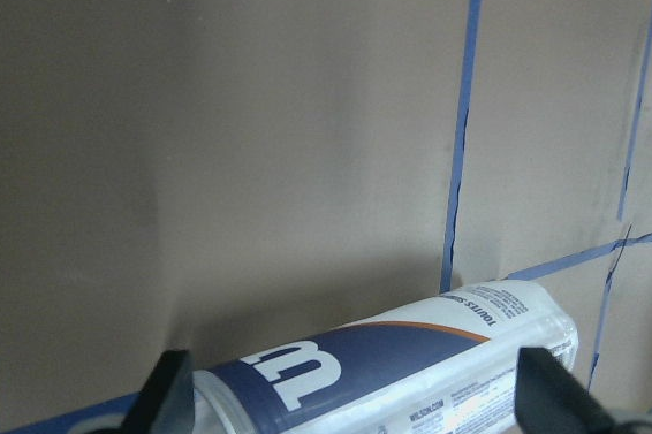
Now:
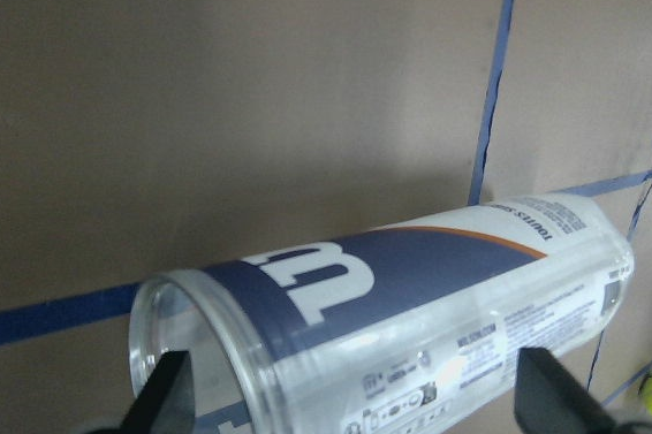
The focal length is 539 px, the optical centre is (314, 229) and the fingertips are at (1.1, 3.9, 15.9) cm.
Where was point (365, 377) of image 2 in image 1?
out of view
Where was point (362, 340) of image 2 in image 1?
[330, 420]
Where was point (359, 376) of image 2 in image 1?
out of view
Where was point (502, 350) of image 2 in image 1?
[450, 422]
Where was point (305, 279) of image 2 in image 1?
[288, 374]
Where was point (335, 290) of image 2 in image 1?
[310, 381]
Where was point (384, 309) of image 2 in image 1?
[348, 394]
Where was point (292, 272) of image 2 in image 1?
[277, 368]
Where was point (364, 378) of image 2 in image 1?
out of view
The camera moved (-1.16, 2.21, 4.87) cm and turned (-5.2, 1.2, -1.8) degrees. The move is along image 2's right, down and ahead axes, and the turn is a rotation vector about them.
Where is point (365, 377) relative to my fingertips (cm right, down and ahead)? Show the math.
Match in image 1: out of view, so can't triangulate
Depth by eye ≈ 14.0 cm
Right of the camera = (x - centre x) * depth / focal length = (365 - 314) * 14.0 / 539 = 1.3 cm
Down from the camera = (y - centre y) * depth / focal length = (377 - 229) * 14.0 / 539 = 3.8 cm
Offset = (right, down, depth) - fingertips = (1.3, 3.8, 14.0) - (1.1, 3.9, 15.9) = (0.2, -0.1, -1.9) cm
If I closed now, would that point be between the fingertips? yes
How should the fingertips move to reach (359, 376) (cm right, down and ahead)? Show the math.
Match in image 1: out of view, so can't triangulate
Depth by eye ≈ 13.9 cm
Right of the camera = (x - centre x) * depth / focal length = (359 - 314) * 13.9 / 539 = 1.2 cm
Down from the camera = (y - centre y) * depth / focal length = (376 - 229) * 13.9 / 539 = 3.8 cm
Offset = (right, down, depth) - fingertips = (1.2, 3.8, 13.9) - (1.1, 3.9, 15.9) = (0.1, -0.1, -2.0) cm
If I closed now, would that point be between the fingertips? yes
